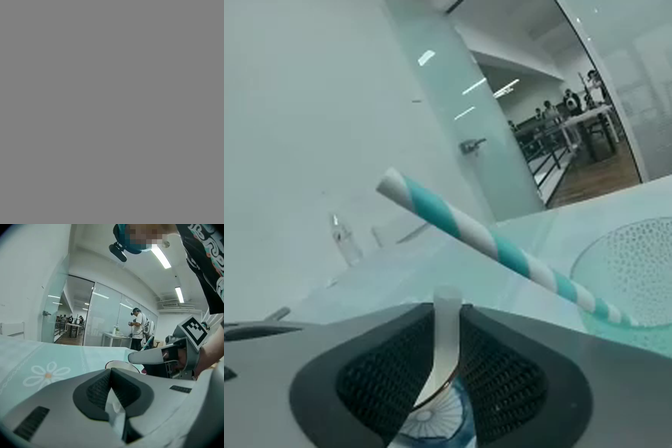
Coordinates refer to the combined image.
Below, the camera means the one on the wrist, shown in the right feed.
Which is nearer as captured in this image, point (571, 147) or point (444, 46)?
point (444, 46)

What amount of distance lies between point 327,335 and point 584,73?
3.437 metres

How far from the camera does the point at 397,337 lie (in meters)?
0.085

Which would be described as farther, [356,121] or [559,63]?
[559,63]

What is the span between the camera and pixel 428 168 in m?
1.202

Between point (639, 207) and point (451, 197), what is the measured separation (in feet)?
3.399

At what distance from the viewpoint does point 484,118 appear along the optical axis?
1684 millimetres

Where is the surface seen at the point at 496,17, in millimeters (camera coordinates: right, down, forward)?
(508, -2085, 1764)

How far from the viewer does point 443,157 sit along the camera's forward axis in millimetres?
1298

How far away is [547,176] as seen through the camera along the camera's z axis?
3156 millimetres

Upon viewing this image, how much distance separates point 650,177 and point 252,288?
230.9 centimetres

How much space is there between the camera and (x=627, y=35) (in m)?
0.996

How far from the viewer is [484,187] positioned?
1500mm

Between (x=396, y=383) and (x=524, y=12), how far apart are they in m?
2.785

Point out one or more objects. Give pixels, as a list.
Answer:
- teal-and-white striped straw (503, 245)
- teal glass cup (655, 277)

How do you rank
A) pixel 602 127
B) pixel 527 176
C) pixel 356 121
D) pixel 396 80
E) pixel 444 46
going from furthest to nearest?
pixel 602 127
pixel 527 176
pixel 444 46
pixel 396 80
pixel 356 121

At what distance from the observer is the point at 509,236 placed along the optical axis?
45.7 cm

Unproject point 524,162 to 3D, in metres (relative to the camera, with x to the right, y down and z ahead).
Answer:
(0.694, -0.541, 1.969)
